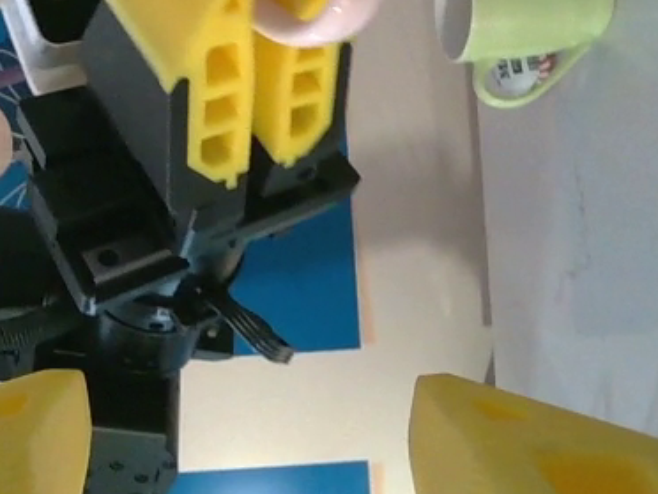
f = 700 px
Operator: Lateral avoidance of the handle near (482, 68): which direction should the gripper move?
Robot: left
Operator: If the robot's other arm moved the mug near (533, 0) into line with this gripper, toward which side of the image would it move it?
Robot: left
